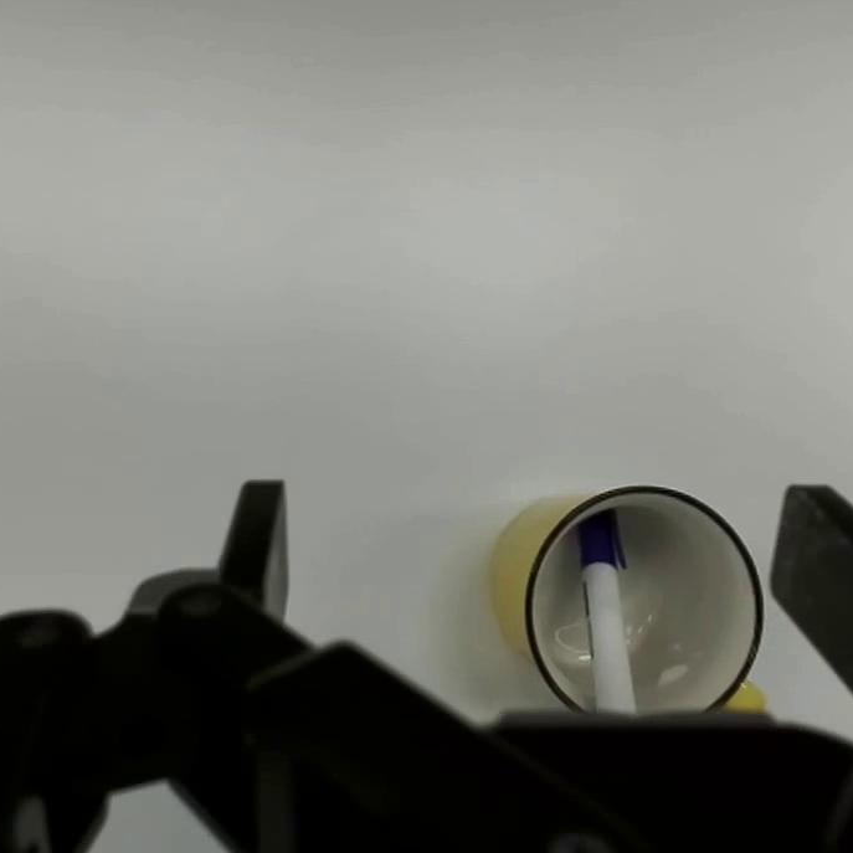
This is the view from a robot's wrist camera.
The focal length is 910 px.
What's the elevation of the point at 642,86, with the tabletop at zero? 0 millimeters
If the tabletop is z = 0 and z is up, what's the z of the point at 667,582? 44 millimeters
